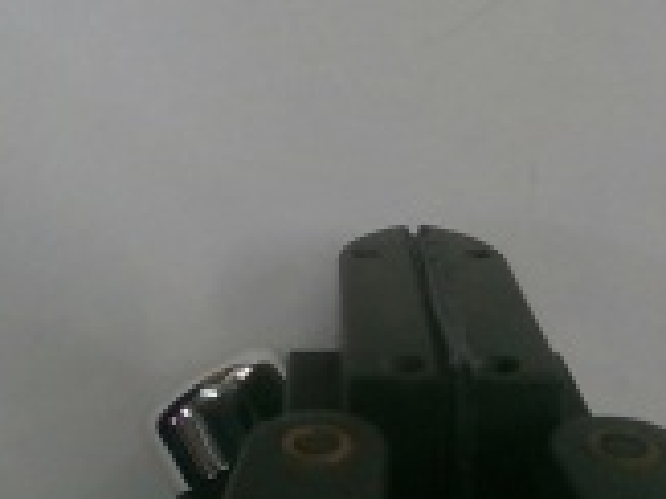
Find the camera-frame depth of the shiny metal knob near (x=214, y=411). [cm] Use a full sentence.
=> The distance between the lens and the shiny metal knob near (x=214, y=411) is 9.9 cm.
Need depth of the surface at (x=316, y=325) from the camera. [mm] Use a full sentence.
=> The surface at (x=316, y=325) lies at roughly 117 mm from the camera.
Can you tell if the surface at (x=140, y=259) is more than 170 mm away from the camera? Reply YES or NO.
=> NO
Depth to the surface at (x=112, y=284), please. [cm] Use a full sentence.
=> From the lens, the surface at (x=112, y=284) is about 11.8 cm away.
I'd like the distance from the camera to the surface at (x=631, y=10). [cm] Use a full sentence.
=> The surface at (x=631, y=10) appears at a camera distance of 12.3 cm.
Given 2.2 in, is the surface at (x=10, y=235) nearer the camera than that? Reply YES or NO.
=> NO
